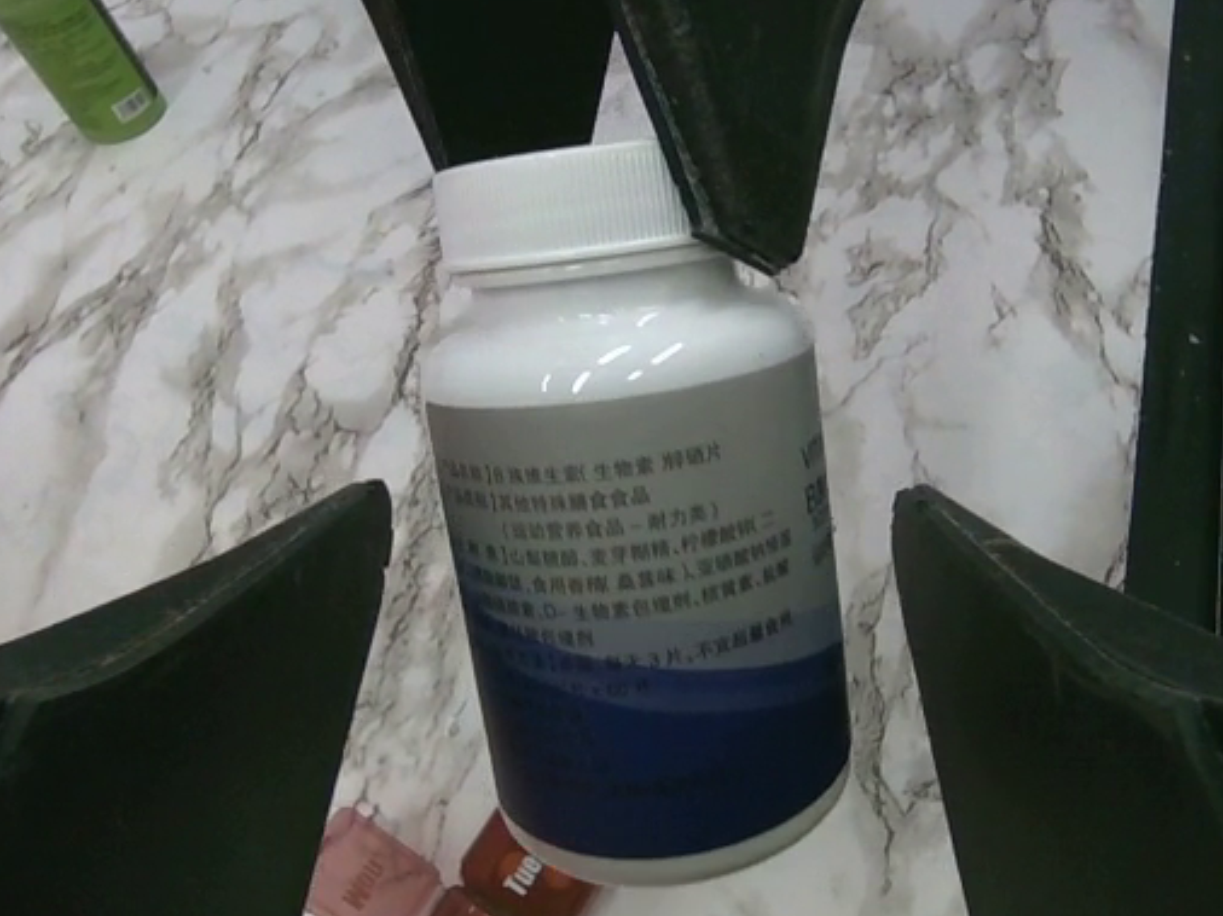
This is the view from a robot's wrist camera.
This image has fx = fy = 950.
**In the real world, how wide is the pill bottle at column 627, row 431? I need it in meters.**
About 0.045m.

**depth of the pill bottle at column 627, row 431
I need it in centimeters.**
About 10.0cm.

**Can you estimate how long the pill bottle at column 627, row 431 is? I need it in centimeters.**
About 8.4cm.

